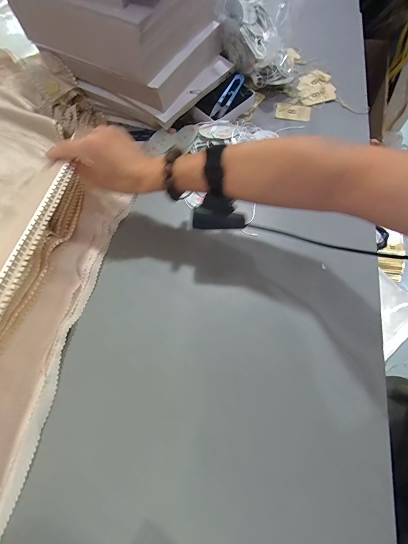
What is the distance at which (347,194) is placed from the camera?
28.2cm

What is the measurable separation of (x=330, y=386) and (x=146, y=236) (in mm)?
337

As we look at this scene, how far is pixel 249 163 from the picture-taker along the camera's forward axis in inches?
12.56

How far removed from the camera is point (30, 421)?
1.144ft

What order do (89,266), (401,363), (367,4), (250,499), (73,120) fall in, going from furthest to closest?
(401,363)
(367,4)
(73,120)
(89,266)
(250,499)

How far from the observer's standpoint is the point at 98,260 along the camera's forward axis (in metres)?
0.439

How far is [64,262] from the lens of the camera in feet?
1.372

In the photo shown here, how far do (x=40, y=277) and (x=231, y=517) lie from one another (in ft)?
1.307

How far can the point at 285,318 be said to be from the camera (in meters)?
0.399

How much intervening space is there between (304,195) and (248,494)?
0.372 meters

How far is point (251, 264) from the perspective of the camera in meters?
0.422

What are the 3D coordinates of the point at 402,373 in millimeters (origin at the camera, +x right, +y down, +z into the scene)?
(700, 358, 1003)

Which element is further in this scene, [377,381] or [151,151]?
[151,151]

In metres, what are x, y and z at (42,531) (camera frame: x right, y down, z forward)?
(-0.178, 0.286, 0.313)

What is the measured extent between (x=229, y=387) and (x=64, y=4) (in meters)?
0.604

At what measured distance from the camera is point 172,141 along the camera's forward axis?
1.705ft

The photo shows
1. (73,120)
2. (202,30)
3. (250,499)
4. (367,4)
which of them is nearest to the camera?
(250,499)

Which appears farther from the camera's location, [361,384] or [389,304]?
[389,304]

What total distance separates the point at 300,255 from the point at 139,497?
0.379 meters

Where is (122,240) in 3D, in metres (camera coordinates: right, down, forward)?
(-0.129, -0.050, 0.447)

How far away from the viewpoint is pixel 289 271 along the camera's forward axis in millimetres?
421

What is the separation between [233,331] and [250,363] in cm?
5.1

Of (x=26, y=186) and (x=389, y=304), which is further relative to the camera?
(x=389, y=304)
